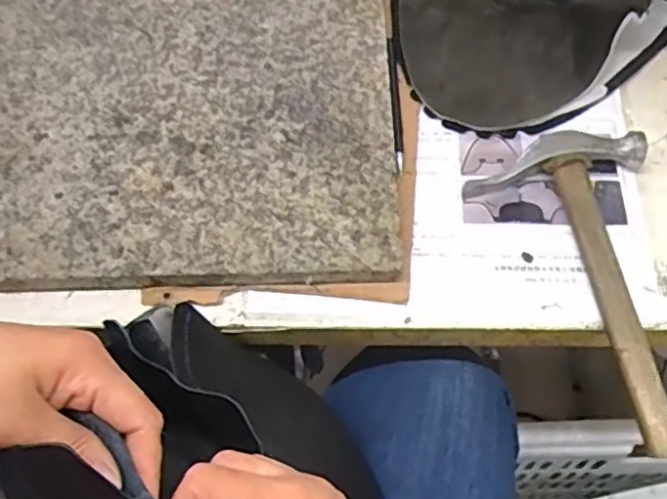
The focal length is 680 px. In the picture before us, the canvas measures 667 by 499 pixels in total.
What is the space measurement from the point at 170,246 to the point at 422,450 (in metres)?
0.240

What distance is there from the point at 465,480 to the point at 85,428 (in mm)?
294

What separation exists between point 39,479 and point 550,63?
0.495 meters

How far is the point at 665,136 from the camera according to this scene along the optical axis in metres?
0.564

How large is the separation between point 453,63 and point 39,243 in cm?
36.5

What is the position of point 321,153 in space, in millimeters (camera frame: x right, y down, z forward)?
(-10, -74, 528)

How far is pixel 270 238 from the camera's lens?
0.495 metres

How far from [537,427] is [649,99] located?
394 mm

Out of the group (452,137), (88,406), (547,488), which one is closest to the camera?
(88,406)

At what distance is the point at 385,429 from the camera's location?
1.735 ft

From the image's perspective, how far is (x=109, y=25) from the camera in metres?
0.596

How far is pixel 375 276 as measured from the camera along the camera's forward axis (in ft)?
1.609

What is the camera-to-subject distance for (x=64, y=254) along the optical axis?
0.487m

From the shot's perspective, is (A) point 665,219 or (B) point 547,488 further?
(B) point 547,488

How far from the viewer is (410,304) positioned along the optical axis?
1.635 feet

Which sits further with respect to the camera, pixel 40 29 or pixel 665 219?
pixel 40 29

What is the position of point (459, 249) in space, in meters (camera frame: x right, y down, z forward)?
(0.095, 0.000, 0.521)

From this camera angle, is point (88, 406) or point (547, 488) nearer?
point (88, 406)

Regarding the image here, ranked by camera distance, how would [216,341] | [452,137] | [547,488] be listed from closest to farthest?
[216,341] < [452,137] < [547,488]

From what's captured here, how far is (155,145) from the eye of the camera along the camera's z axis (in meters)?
0.536

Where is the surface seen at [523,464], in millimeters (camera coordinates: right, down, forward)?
(237, 269, 857)

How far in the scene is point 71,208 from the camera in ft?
1.654

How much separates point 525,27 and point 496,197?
17.1 cm
